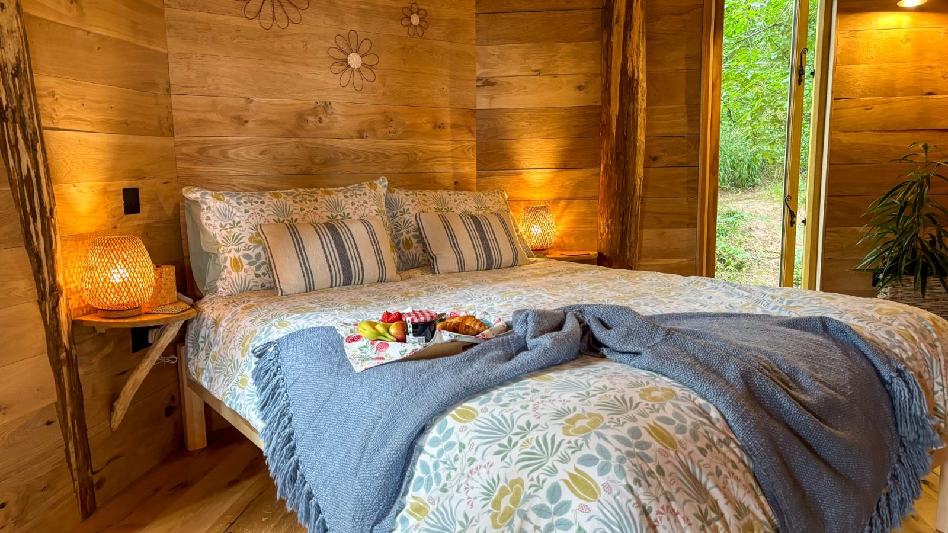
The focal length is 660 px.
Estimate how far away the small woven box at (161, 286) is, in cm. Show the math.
Edges: (161, 265), (161, 305)
True span: about 14.9 cm
Span in the image = 305 - 265 = 40 px
Distance from the camera = focal length * true span / span in the image = 660 * 14.9 / 40 = 245.8 cm
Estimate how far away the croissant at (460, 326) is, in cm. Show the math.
Edges: (441, 321), (489, 328)
True span: about 12.3 cm
Span in the image = sqrt((489 - 441)^2 + (328 - 321)^2) = 49 px
Distance from the camera = focal length * true span / span in the image = 660 * 12.3 / 49 = 165.7 cm
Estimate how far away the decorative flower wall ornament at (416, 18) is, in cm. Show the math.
Edges: (415, 3), (415, 37)
True span: about 17.6 cm
Span in the image = 37 - 3 = 34 px
Distance from the camera = focal length * true span / span in the image = 660 * 17.6 / 34 = 341.6 cm
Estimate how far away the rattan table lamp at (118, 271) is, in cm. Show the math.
Edges: (118, 236), (118, 318)
True span: about 27.3 cm
Span in the image = 318 - 236 = 82 px
Distance from the camera = focal length * true span / span in the image = 660 * 27.3 / 82 = 219.7 cm
